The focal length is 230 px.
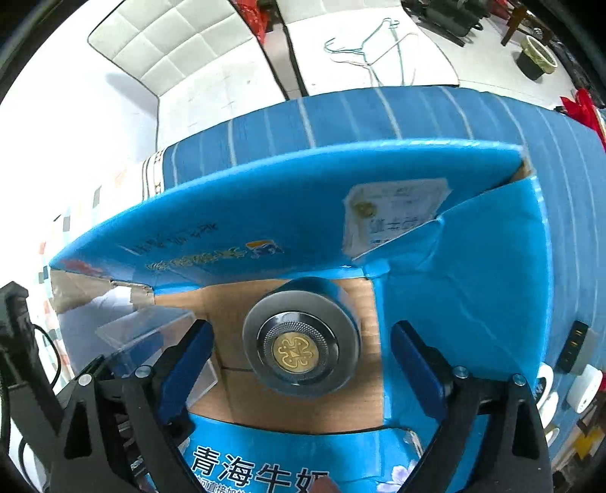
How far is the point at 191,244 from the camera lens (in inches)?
3.77

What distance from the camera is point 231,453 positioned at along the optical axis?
162 mm

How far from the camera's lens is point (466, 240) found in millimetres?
77

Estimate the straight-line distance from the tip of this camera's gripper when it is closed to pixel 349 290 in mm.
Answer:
41

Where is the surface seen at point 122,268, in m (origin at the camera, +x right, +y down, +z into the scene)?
(-0.121, 0.007, 0.126)

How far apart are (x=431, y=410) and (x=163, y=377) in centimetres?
9.8

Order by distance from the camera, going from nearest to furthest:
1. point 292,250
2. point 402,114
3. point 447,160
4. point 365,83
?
1. point 447,160
2. point 292,250
3. point 402,114
4. point 365,83

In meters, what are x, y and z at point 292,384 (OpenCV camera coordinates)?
(-0.004, 0.067, 0.111)

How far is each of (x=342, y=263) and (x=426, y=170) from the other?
3.60 inches

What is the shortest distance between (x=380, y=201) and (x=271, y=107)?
0.149 metres

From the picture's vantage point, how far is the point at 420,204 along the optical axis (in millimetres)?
71

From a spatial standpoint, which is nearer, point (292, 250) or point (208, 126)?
point (292, 250)

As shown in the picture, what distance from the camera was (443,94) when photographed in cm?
12.8

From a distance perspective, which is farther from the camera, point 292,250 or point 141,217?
point 292,250

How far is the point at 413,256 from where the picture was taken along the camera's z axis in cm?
11.7

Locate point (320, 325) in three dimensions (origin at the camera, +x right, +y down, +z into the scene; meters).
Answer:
(0.010, 0.031, 0.104)

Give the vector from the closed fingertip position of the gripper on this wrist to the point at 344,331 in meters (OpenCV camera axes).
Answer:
(0.019, -0.003, -0.026)

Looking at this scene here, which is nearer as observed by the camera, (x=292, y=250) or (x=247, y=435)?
(x=292, y=250)

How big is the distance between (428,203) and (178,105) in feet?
2.553

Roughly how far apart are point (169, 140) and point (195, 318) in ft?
2.023

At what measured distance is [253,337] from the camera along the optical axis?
0.115m

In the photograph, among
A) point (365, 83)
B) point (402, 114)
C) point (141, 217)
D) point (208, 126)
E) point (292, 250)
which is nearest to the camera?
point (141, 217)

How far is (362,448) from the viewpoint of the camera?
0.479 ft

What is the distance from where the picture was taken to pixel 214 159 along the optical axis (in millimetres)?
173

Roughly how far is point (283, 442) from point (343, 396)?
0.266 ft

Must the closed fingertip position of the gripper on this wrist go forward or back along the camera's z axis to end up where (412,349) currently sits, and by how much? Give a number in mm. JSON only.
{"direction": "back", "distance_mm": 44}

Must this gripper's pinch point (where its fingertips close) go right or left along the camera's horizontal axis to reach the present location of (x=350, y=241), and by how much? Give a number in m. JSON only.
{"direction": "right", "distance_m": 0.022}
